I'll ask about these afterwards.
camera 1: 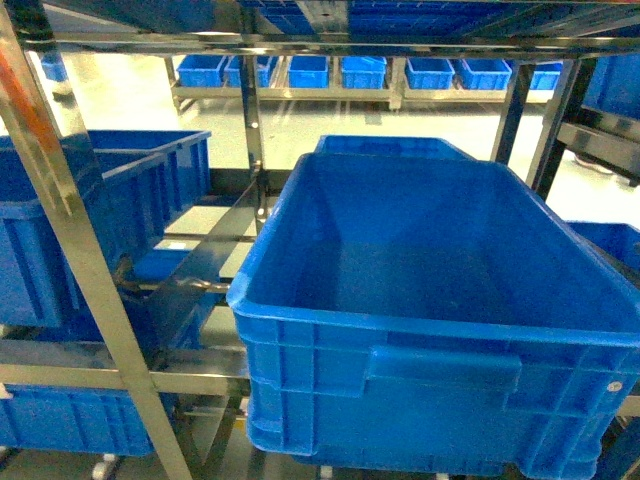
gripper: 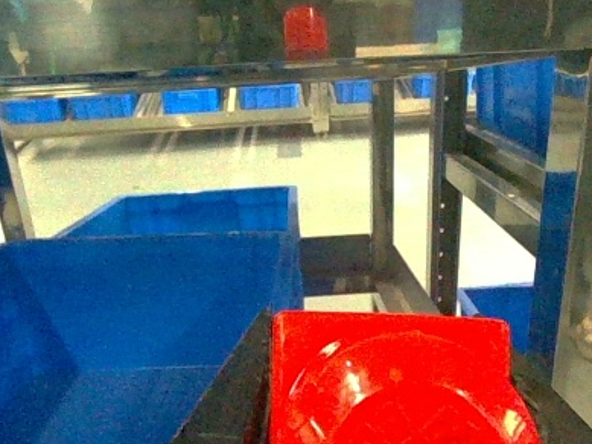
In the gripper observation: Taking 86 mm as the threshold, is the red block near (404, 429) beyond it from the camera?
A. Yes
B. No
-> B
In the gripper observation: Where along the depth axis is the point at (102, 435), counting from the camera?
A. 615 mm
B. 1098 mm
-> A
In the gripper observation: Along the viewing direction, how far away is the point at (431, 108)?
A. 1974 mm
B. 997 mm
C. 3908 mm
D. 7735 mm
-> B
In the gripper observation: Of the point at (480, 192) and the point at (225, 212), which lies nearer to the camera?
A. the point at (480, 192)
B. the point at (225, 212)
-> A
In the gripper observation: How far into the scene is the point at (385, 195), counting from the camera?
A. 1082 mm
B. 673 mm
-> A
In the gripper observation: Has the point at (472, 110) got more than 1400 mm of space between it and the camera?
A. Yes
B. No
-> B
